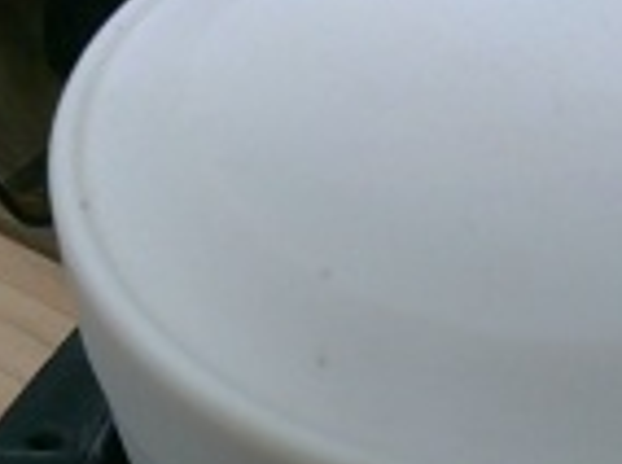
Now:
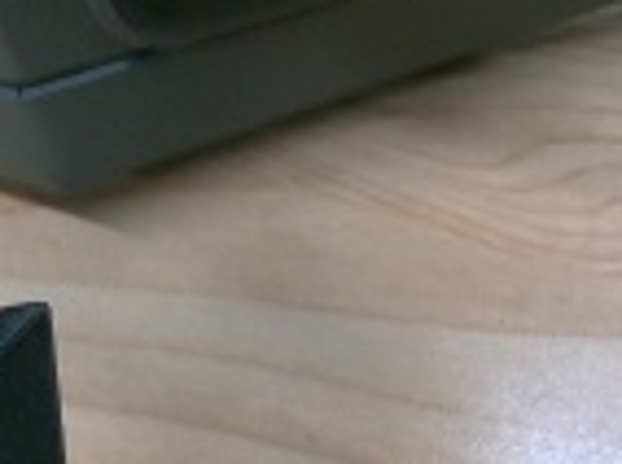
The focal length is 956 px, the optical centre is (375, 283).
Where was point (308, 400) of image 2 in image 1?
out of view
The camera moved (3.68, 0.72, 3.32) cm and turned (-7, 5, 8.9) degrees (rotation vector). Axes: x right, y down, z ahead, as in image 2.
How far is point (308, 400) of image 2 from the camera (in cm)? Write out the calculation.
In image 1: out of view, so can't triangulate
Depth by eye ≈ 10.8 cm
